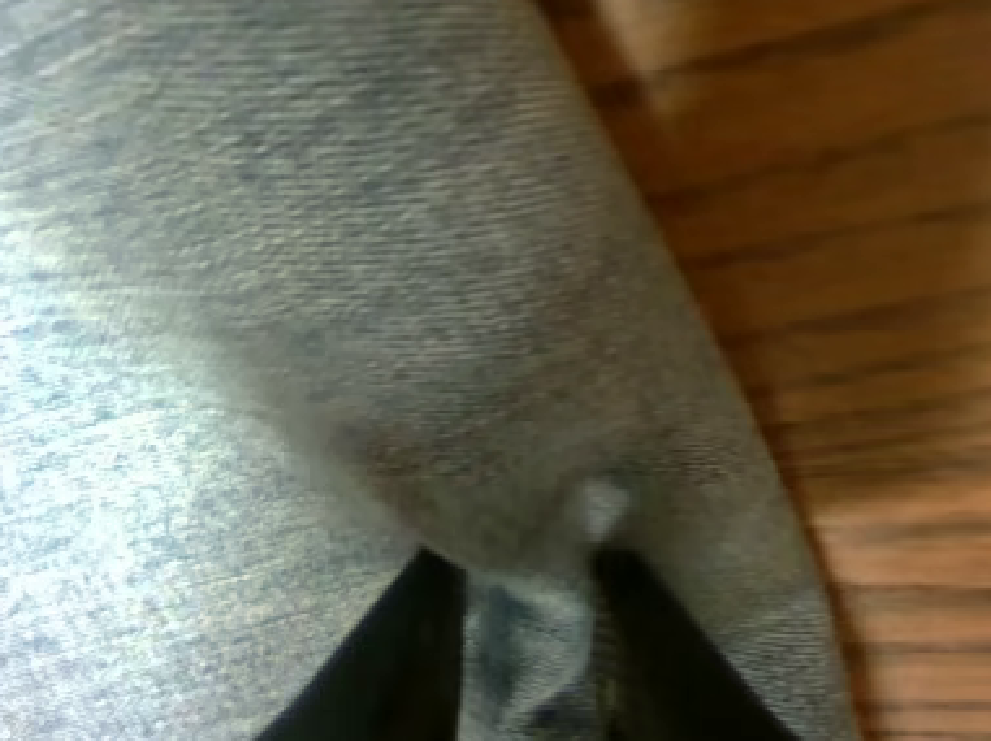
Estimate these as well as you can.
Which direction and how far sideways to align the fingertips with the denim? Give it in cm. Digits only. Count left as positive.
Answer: 3.2
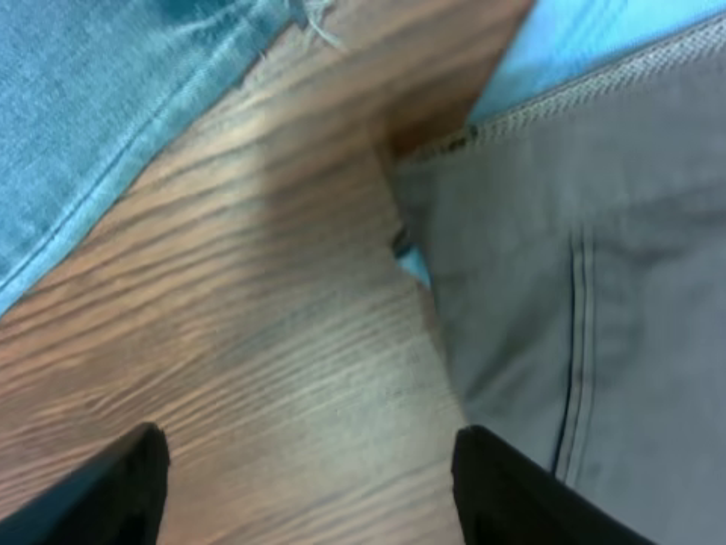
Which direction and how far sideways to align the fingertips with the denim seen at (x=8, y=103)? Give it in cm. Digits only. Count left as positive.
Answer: 10.1
